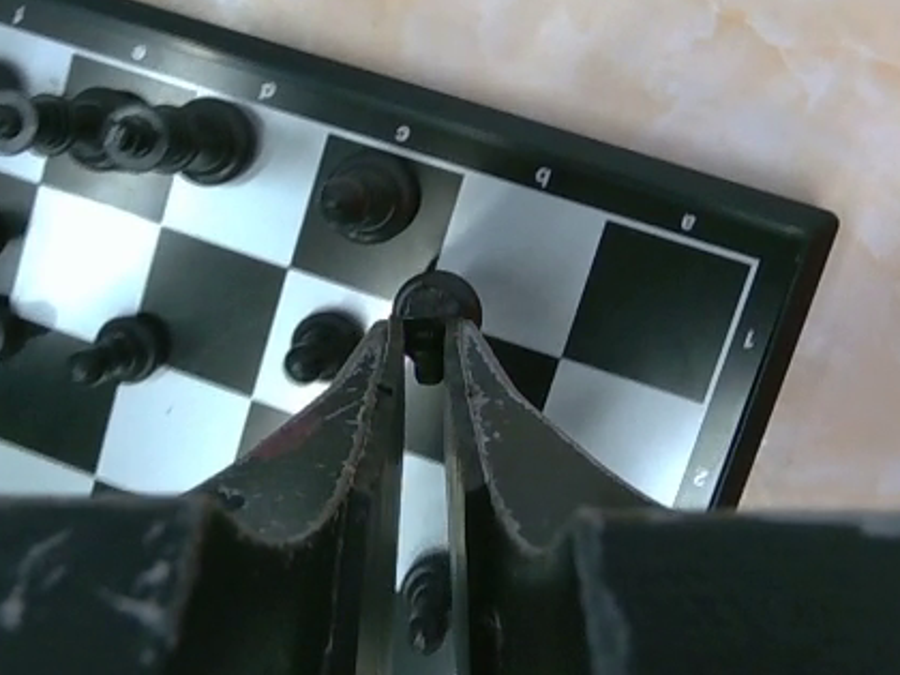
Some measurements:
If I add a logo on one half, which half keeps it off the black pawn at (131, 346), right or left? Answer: right
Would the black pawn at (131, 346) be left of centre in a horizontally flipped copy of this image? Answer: no
